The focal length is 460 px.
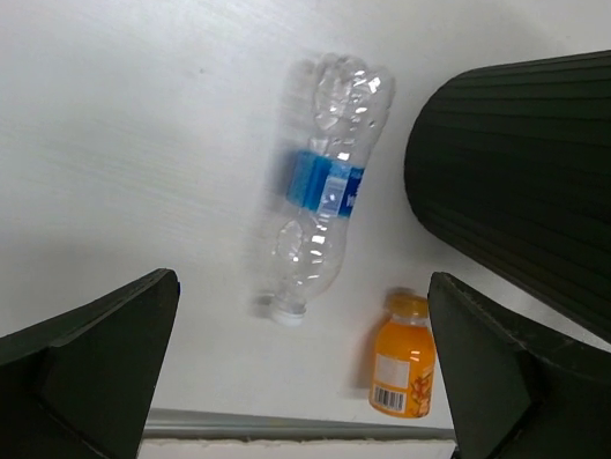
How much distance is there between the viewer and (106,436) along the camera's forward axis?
10.2cm

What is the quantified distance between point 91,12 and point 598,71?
33.8 centimetres

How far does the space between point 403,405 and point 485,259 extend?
0.566 feet

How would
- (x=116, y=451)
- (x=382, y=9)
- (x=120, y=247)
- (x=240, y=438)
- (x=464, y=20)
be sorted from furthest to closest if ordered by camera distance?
(x=240, y=438)
(x=464, y=20)
(x=382, y=9)
(x=120, y=247)
(x=116, y=451)

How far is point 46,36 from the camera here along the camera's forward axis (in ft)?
1.00

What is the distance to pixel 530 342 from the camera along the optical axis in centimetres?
8.5

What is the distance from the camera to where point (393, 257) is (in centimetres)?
47.1

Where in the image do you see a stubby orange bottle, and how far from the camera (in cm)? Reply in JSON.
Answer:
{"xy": [402, 358], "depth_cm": 44.4}

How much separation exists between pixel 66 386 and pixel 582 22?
582 millimetres

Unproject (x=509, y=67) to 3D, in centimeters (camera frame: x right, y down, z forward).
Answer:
(17.4, -13.8, 37.9)

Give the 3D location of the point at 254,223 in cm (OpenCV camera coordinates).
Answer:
(-4.5, -0.5, 40.1)

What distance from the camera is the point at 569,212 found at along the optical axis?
0.27 metres

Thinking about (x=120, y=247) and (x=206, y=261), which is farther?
(x=206, y=261)

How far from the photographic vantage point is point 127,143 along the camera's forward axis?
0.34 meters

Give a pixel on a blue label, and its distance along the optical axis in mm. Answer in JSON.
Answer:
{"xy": [322, 184], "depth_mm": 352}

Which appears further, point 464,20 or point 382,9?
point 464,20

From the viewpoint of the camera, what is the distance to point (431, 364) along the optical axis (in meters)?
0.45

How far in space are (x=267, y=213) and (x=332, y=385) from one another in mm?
213

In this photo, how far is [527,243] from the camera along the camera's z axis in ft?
1.00
